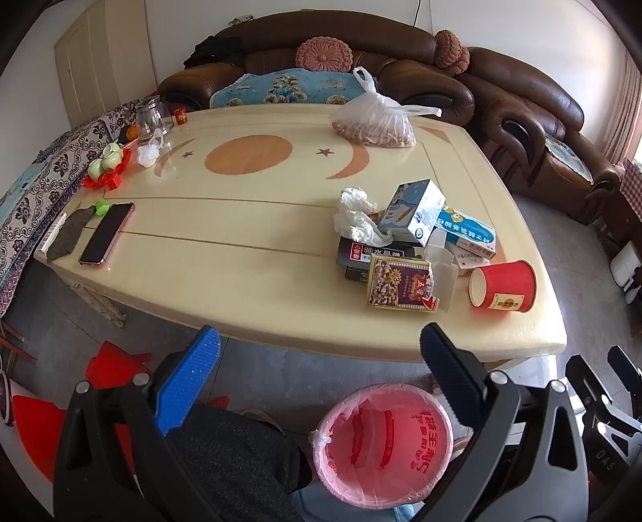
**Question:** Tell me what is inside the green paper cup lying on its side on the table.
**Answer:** The cup on its side is red, not green.

**Question:** Find the distance between the cream tabletop at x=241, y=265 and the camera. Answer in a sentence.
**Answer:** From where the picture was taken, the cream tabletop at x=241, y=265 is about 33 cm away.

**Question:** Estimate depth: the spot at pixel x=356, y=145. Answer in a sentence.
**Answer:** In this image, the depth of the spot at pixel x=356, y=145 is roughly 54 cm.

**Question:** Compute the depth of the pale blue-and-white box at x=415, y=210 in camera coordinates. Answer in a sentence.
**Answer:** Measured from the camera, the pale blue-and-white box at x=415, y=210 is 28 cm away.

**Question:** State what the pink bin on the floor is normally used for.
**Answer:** Holding rubbish

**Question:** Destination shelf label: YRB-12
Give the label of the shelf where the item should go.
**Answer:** The item should go to the shelf labelled YRB-12.

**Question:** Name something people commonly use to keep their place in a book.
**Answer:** A bookmark

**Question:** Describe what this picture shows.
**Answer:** A cream table holds a phone, several small boxes, a paper cup and a bag of food, with brown leather sofas behind it and a pink bin on the floor in front.

**Question:** Would you say the spot at pixel x=210, y=353 sits under 7 cm away from the camera?
**Answer:** no

